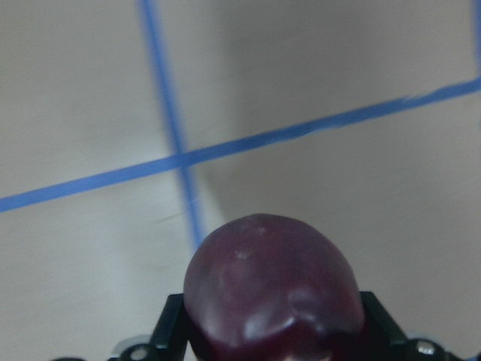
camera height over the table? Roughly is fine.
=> approx. 253 mm
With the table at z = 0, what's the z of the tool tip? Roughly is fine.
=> approx. 108 mm
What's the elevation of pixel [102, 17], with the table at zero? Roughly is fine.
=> approx. 0 mm
